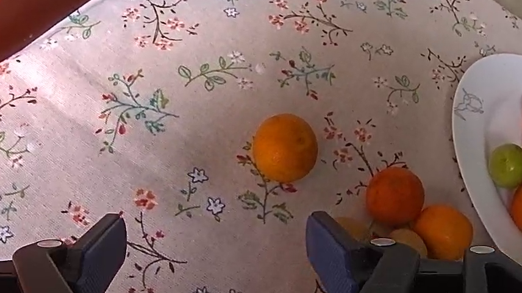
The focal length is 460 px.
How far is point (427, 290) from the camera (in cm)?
9.0
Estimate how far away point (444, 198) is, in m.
0.244
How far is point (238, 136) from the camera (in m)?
0.252
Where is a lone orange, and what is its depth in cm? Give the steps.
Pixel: (285, 147)
Opposite edges: (284, 113), (284, 184)
Size in the image = 184 - 113 = 71 px
True size ~ 3.6 cm
Distance from the camera = focal length * true size / size in the image = 460 * 3.6 / 71 = 23.3 cm
